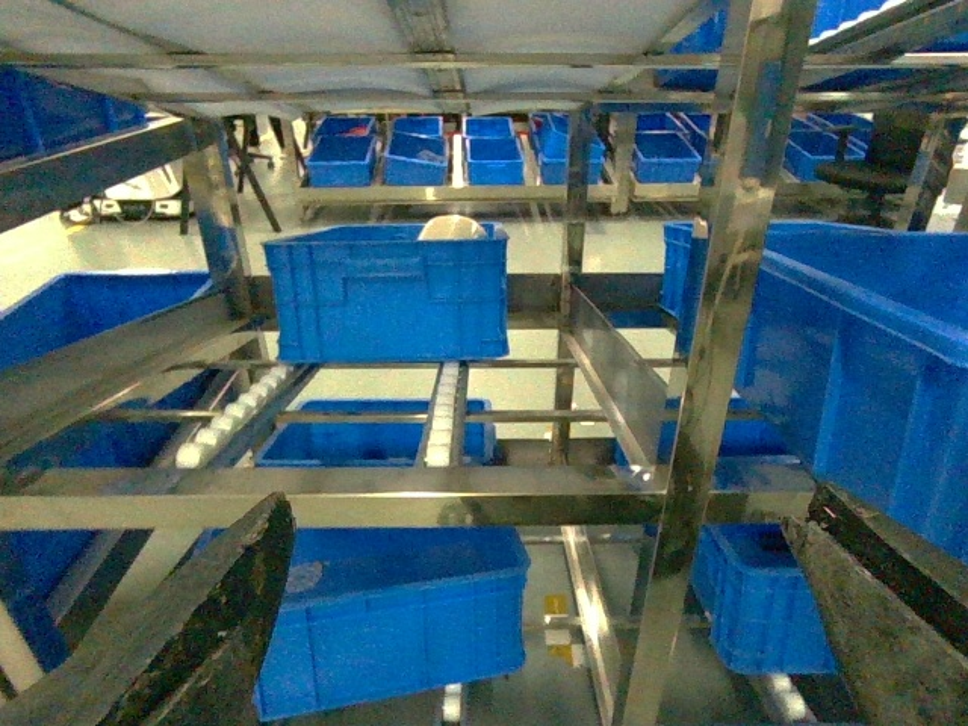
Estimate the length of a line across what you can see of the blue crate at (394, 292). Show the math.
Physical span ≈ 30.2 cm
Edges: (275, 295), (506, 291)
Apparent span = √((506 − 275)² + (295 − 291)²) = 231 px
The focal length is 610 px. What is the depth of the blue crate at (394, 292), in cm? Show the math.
Distance from the camera = focal length × physical span / apparent span = 610 × 30.2 / 231 = 79.7 cm
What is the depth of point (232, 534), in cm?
8.5
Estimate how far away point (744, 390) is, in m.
0.678
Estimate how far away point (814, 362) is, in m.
0.512
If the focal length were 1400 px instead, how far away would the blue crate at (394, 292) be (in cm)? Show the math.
Distance from the camera = focal length × physical span / apparent span = 1400 × 30.2 / 231 = 183.0 cm
